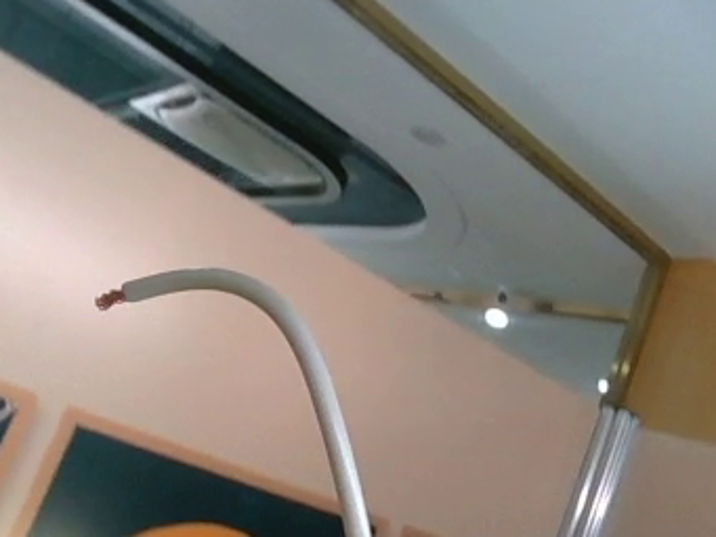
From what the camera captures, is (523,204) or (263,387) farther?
(523,204)

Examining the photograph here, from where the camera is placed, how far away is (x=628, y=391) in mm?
3349

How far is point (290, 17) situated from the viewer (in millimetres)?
2750

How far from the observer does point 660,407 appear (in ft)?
10.537

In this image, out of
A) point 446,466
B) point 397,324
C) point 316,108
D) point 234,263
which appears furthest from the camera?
point 316,108

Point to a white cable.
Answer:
(330, 416)

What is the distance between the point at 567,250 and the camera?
368.3 centimetres

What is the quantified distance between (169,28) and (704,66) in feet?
6.937

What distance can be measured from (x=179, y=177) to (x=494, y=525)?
1.610 ft

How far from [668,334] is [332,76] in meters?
1.667

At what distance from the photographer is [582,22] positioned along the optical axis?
2.175 meters

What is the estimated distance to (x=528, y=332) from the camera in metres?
4.719

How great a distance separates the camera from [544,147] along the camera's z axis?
115.77 inches

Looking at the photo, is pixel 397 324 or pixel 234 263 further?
pixel 397 324

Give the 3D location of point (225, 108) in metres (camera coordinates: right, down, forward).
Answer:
(-0.587, -0.707, 3.724)

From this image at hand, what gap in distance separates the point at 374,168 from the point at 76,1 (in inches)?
54.37

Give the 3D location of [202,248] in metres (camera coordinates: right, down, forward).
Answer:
(-0.118, -0.014, 0.631)

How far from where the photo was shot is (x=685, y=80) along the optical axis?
2.228 metres
